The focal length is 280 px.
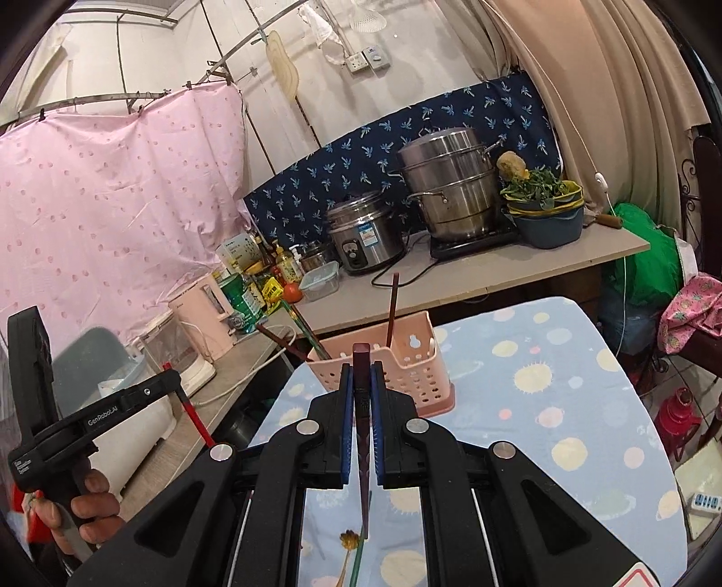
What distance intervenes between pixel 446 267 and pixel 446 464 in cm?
76.5

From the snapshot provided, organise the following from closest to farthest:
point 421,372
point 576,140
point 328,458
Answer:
point 328,458, point 421,372, point 576,140

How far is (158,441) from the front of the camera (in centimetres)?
48.3

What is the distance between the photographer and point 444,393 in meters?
0.377

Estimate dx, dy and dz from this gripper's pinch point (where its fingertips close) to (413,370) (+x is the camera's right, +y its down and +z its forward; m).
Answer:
(0.065, 0.052, 0.231)

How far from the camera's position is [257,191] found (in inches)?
48.73

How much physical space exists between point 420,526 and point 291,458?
0.965 feet

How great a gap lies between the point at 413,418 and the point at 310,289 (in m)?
0.893

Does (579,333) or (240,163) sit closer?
(579,333)

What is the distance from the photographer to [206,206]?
104.9 centimetres

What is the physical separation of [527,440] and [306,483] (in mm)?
329

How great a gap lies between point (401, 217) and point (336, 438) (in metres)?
1.177

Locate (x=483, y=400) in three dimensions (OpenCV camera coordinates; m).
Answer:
(0.178, 0.143, 0.371)

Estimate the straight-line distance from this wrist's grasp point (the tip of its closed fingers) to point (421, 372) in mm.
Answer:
251

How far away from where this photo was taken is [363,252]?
37.19 inches

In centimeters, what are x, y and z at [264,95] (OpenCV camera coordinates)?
(-49.8, -105.2, 106.6)

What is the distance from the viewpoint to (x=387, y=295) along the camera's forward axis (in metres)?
0.773

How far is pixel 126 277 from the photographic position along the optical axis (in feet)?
2.176

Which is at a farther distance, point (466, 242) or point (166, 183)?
point (166, 183)

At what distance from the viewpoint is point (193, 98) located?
2.800 ft

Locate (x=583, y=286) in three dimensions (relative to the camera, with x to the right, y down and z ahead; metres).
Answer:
(0.628, -0.047, 0.614)

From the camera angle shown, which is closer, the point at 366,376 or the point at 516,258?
the point at 366,376

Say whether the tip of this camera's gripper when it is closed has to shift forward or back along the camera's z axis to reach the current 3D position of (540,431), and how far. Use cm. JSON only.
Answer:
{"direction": "forward", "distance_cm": 14.6}

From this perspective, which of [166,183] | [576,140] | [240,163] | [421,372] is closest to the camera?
[421,372]

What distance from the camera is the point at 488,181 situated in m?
0.698

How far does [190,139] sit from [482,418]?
1.408 m

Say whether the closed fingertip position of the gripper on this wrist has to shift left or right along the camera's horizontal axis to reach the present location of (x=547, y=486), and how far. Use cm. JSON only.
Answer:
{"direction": "right", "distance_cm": 4.5}
